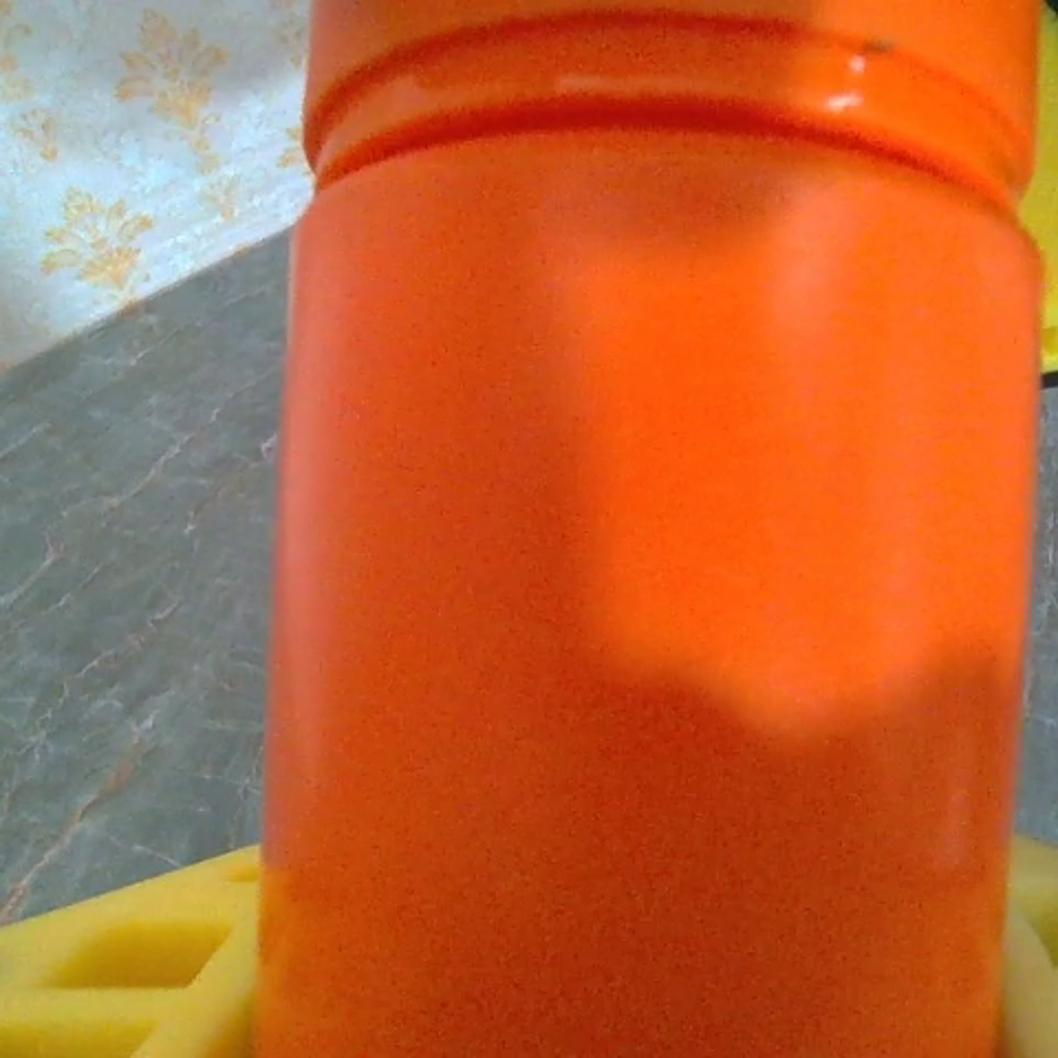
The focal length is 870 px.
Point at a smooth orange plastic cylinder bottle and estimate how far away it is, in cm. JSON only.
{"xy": [664, 395], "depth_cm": 4.9}
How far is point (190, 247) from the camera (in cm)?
48.6
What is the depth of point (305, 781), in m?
0.058
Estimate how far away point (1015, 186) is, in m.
0.060
